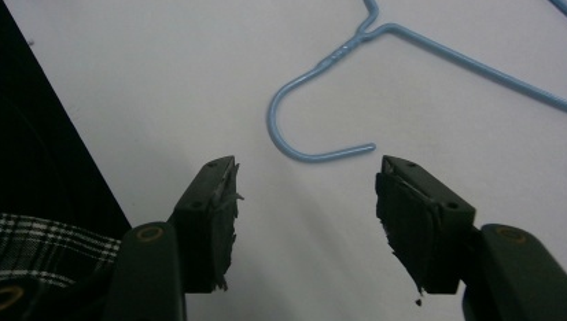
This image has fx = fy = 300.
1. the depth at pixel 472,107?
17.6 centimetres
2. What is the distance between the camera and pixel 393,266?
15.8 centimetres
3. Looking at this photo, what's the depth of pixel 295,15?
18.1 centimetres
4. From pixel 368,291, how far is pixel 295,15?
16.3 centimetres
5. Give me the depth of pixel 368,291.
15.5 centimetres
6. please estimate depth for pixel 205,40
17.5 centimetres
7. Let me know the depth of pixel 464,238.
7.0 centimetres
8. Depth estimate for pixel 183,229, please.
6.9 centimetres
